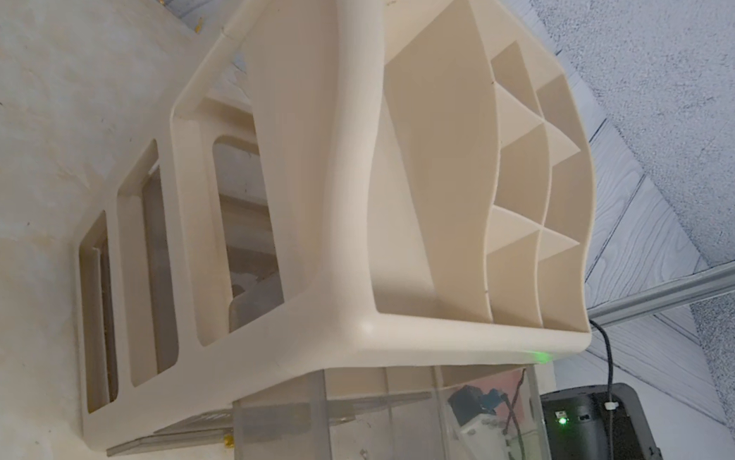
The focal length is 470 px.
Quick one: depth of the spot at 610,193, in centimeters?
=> 77.0
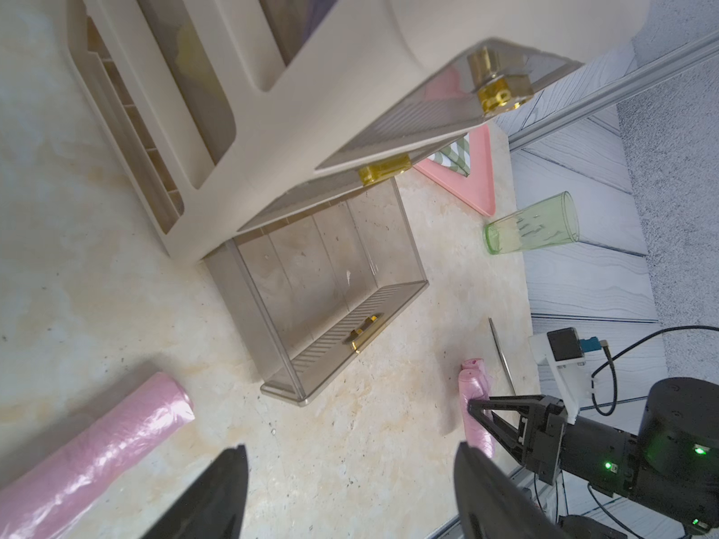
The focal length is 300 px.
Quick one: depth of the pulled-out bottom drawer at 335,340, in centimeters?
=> 26.8
